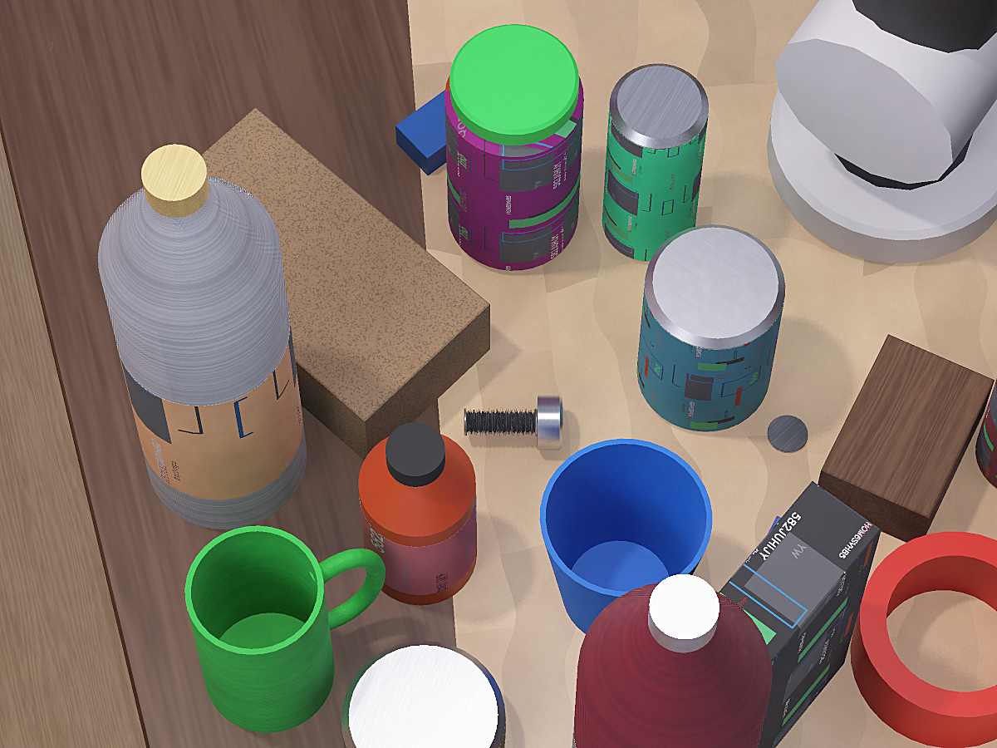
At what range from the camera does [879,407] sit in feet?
5.47

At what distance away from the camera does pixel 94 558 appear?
2.70 metres

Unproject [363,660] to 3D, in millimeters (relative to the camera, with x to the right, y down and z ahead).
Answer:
(-72, 152, 1649)

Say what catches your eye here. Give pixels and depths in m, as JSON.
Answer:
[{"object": "box", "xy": [354, 292], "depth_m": 1.684}, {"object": "mug", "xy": [265, 610], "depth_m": 1.653}]

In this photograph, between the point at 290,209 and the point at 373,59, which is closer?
the point at 290,209

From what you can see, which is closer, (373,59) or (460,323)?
(460,323)

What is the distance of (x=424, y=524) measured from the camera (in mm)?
1576

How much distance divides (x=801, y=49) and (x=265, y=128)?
307mm

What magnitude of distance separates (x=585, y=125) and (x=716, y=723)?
0.52m

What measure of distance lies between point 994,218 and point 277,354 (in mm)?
452

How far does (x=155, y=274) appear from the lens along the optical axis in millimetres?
1457

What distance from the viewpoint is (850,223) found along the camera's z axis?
5.671 feet

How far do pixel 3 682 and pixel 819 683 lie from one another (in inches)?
46.83

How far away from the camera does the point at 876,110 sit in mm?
1638

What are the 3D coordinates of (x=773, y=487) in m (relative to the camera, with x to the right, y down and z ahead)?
(0.151, 0.062, 1.694)

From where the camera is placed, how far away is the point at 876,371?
1678 mm

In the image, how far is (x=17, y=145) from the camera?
1790mm

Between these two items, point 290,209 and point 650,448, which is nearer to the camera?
point 650,448
